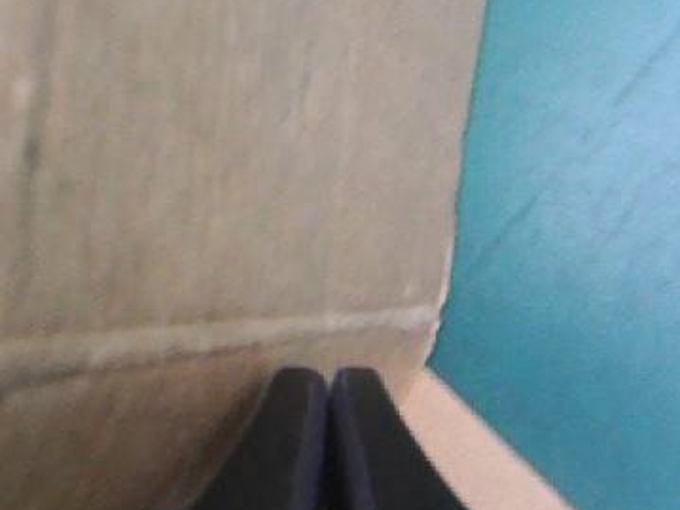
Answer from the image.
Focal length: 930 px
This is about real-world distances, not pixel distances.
Prompt: Say how far pixel (510,410) is from pixel (377,425). A rough figure will do. Write numbers in words.
Response: One hundred twenty-nine millimetres

Prompt: I want to know how far pixel (275,419) is from pixel (531,249). A rough figure will do. Write numbers in words.
Response: One hundred thirty-five millimetres

Prompt: As seen in the photo, which lies farther from the camera: pixel (425,118) or pixel (275,419)?
Response: Pixel (425,118)

